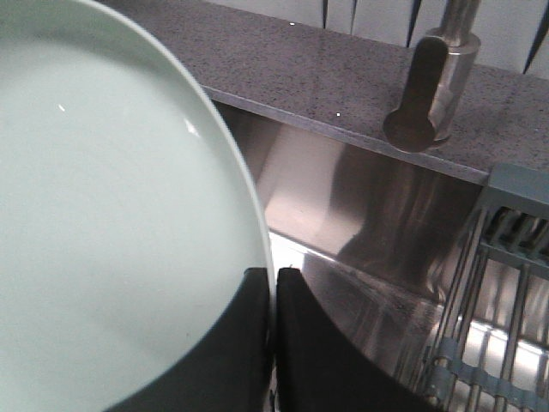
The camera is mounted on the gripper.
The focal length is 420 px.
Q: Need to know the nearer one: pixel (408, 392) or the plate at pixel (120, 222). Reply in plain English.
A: Pixel (408, 392), it seems.
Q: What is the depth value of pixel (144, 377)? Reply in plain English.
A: Its depth is about 15.0 cm.
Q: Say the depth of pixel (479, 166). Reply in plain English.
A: Close to 37.2 cm.
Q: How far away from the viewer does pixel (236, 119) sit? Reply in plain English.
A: Roughly 43.2 cm.
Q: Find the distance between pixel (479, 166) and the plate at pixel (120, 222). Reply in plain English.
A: Just about 32.1 cm.
